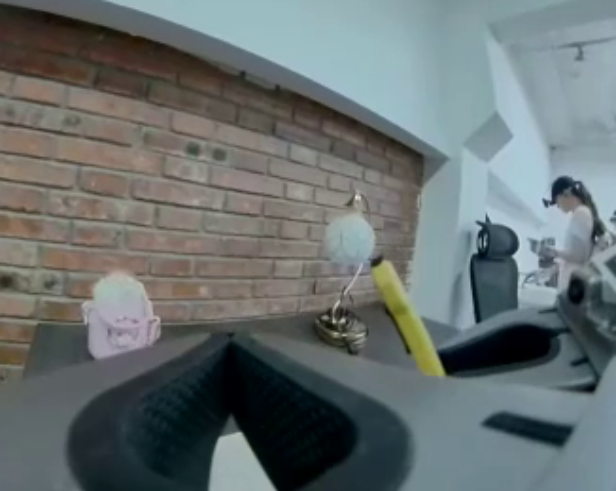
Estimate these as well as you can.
[INFO] camera range to the spot at <492, 133> (centimeters): 120.5
[INFO] the spot at <492, 133> / the spot at <53, 355> distance (centimeters): 169.2
[INFO] the spot at <242, 110> vs the spot at <314, 129> closest: spot at <242, 110>
